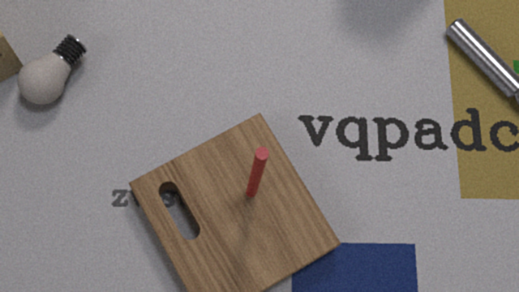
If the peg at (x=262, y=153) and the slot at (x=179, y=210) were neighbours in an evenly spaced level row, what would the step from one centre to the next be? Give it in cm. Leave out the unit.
3.2
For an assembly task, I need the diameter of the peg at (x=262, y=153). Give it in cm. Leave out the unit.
0.5
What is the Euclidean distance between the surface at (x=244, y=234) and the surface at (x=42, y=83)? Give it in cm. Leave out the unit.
11.1
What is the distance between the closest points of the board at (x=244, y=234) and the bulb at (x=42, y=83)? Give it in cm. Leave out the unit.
5.3
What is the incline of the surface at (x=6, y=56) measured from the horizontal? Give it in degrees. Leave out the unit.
90
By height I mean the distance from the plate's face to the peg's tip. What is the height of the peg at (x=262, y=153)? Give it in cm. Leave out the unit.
6.2
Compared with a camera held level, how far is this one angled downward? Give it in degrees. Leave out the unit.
73
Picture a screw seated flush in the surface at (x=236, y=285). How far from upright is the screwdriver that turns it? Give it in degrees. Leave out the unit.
0
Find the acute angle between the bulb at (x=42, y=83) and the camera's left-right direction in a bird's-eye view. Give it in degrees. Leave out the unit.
53
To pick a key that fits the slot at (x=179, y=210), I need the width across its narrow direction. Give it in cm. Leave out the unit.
0.9
